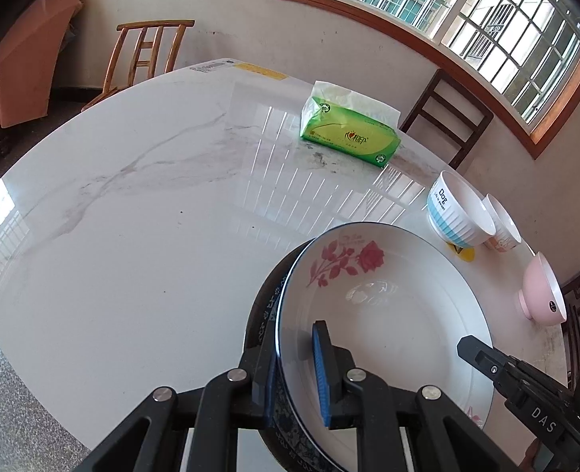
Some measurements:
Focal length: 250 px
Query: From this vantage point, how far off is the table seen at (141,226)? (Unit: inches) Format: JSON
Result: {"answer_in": 6.7}
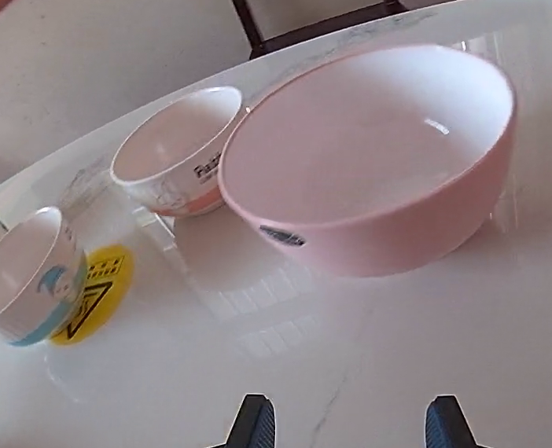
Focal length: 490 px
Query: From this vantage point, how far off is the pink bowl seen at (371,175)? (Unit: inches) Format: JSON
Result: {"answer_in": 10.8}
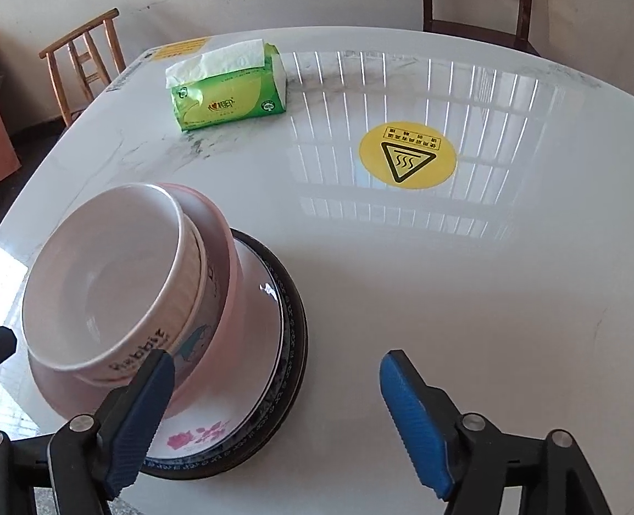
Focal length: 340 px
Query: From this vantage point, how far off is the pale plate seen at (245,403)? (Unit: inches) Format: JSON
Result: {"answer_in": 7.3}
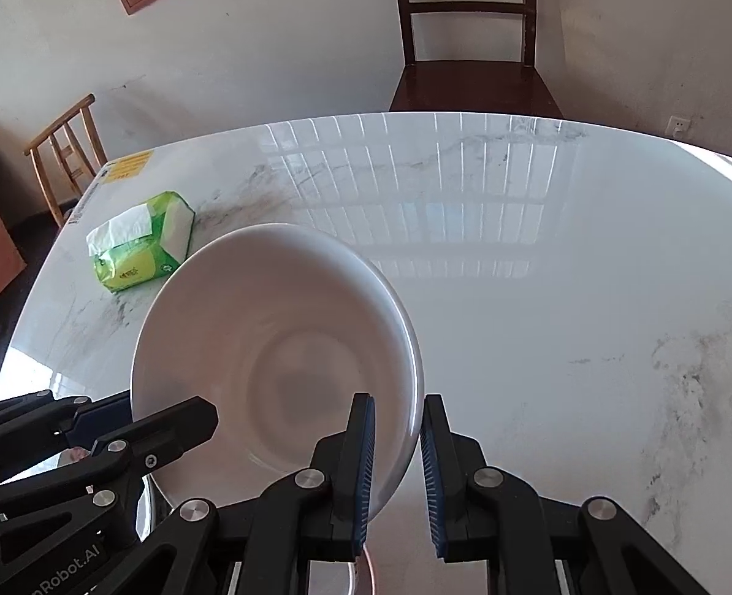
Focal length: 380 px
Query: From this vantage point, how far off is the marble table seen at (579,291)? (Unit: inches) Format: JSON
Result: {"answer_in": 12.2}
